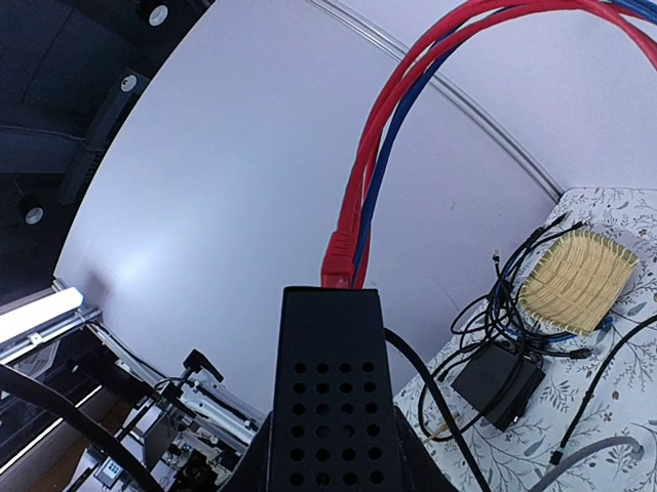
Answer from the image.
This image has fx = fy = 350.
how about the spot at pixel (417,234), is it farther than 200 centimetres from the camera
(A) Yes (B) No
B
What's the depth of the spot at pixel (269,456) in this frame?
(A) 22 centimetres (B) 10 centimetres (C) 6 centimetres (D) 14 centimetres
C
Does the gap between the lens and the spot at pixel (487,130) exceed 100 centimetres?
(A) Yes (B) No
B
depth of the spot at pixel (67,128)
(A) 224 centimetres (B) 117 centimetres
A
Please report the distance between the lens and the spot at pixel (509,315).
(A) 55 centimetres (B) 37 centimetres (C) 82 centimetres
A
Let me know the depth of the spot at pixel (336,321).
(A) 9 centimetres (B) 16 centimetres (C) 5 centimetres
A
